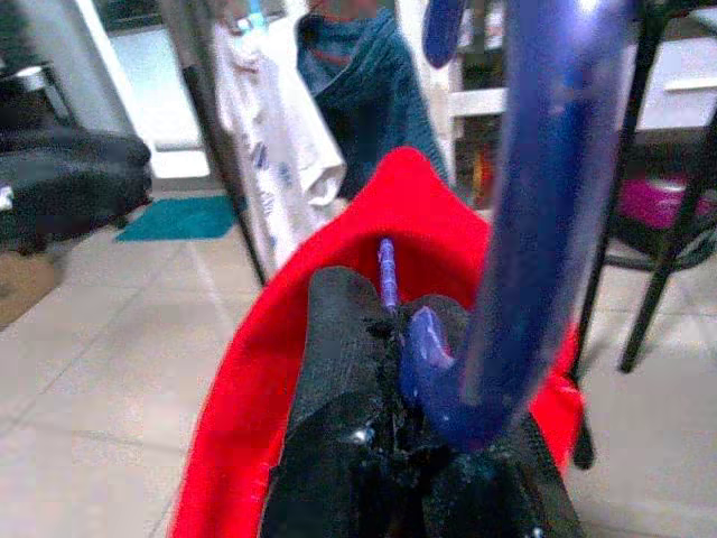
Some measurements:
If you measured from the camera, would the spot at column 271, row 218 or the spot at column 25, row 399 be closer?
the spot at column 271, row 218
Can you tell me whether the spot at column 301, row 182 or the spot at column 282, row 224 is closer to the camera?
the spot at column 301, row 182
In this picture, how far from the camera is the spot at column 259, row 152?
820 millimeters
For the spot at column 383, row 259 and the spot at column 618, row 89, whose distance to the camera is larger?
the spot at column 383, row 259
